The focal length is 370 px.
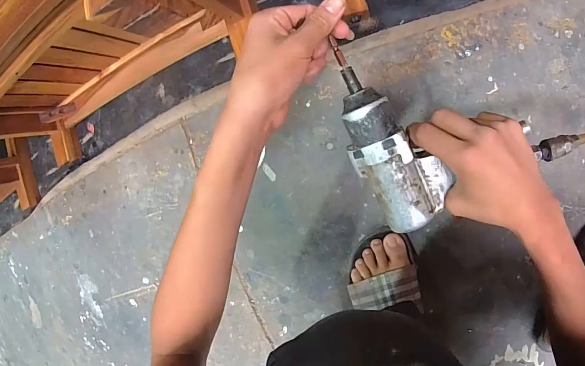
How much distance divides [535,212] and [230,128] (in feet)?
0.83

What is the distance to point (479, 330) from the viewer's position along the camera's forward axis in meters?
0.53

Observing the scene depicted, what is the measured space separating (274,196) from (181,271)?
300 mm

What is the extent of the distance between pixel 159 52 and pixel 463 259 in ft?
1.99

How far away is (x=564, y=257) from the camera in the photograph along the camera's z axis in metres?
0.25

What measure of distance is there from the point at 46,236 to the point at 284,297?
63.7 centimetres

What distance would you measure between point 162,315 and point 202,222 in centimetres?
10.3

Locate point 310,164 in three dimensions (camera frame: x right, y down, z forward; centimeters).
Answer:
(2.8, -2.9, 56.8)

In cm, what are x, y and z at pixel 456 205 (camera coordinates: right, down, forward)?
(14.2, 1.9, 29.6)

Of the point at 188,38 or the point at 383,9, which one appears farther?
the point at 188,38

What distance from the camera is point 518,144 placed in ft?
0.87

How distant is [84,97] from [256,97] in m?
0.55

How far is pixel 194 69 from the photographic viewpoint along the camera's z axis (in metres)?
0.59

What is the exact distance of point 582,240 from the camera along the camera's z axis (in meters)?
0.44

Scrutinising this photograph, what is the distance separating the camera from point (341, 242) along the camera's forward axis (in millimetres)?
574

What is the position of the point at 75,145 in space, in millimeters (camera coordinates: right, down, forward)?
(-457, -80, 673)

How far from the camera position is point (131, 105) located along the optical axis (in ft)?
2.10

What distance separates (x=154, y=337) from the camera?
0.32 metres

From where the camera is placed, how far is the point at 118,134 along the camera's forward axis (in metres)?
0.66
